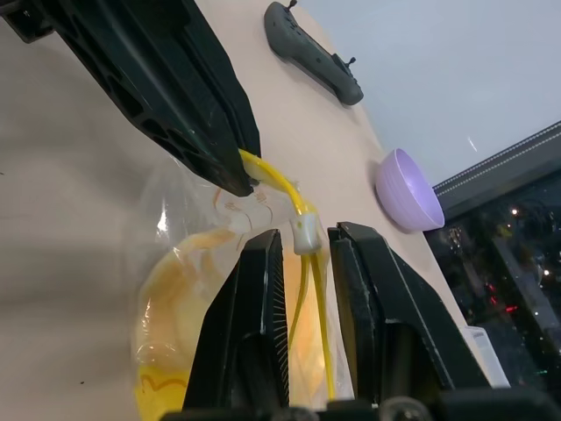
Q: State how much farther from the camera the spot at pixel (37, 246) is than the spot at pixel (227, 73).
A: 42 mm
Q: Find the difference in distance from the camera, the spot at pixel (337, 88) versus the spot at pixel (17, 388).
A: 432 mm
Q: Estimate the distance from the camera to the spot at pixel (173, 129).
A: 95 mm
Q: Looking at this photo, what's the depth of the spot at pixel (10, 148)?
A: 157 mm
